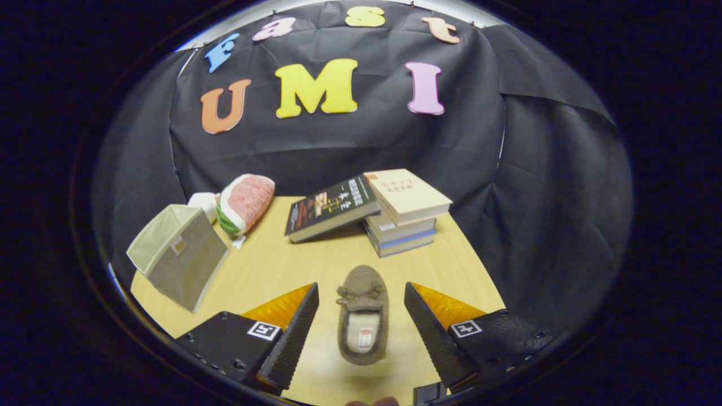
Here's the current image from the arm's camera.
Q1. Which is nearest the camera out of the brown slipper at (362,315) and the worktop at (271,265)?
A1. The brown slipper.

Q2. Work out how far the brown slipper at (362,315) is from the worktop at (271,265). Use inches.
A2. About 10.5 inches, straight-line.

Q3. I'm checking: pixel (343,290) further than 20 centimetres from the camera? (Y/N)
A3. Y

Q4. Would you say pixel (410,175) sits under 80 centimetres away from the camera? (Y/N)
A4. Y

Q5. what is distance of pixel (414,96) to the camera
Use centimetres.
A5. Around 62.0 centimetres.

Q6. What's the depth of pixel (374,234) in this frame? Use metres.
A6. Approximately 0.447 metres.

